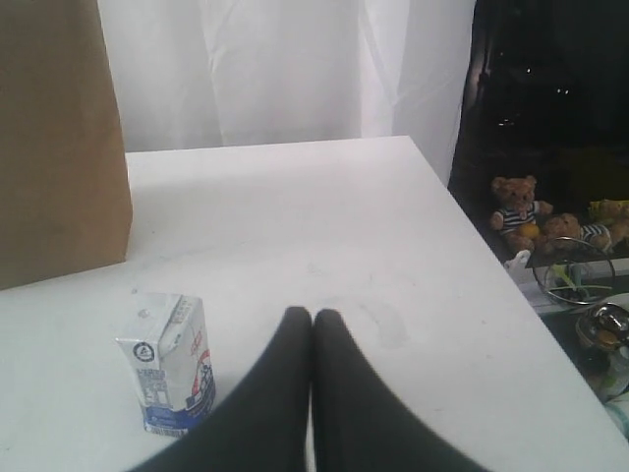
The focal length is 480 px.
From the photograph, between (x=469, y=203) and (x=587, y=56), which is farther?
(x=587, y=56)

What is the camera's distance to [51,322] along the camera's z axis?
0.454 m

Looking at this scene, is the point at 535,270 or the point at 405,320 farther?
the point at 535,270

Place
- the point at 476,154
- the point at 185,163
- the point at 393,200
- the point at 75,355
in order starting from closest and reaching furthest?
the point at 75,355 < the point at 393,200 < the point at 185,163 < the point at 476,154

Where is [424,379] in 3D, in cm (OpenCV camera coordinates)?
(9.1, 13.4, 39.8)

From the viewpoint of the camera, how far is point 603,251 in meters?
1.521

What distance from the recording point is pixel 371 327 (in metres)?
0.444

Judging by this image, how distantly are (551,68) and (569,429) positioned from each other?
2.181 m

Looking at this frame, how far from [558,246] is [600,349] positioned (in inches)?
16.89

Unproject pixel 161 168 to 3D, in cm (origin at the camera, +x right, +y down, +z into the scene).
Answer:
(-21.9, -6.7, 70.0)

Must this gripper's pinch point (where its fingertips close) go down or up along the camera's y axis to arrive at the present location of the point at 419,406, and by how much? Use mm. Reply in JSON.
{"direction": "down", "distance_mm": 116}

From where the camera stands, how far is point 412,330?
1.449ft

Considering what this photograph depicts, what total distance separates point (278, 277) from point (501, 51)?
79.94 inches

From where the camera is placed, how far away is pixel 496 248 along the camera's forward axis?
5.193ft

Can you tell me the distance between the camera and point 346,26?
76.9 centimetres

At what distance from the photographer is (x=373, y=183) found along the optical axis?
0.662m

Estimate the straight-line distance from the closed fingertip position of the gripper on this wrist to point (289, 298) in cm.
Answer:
36.2

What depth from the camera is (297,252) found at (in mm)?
538

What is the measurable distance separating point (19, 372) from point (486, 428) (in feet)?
1.237

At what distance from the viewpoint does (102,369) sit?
41.0 centimetres

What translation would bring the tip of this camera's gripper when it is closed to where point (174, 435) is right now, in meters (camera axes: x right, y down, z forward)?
(-0.101, 0.129, 0.236)

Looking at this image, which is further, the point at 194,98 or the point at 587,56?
the point at 587,56

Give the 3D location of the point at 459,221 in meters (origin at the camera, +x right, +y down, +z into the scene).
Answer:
(0.176, 0.008, 0.585)

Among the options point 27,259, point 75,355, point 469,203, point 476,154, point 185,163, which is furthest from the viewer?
point 476,154

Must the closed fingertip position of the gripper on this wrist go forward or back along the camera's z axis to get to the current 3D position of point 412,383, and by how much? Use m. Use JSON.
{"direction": "forward", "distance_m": 0.275}

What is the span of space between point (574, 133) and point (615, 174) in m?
0.387

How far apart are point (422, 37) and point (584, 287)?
0.987 metres
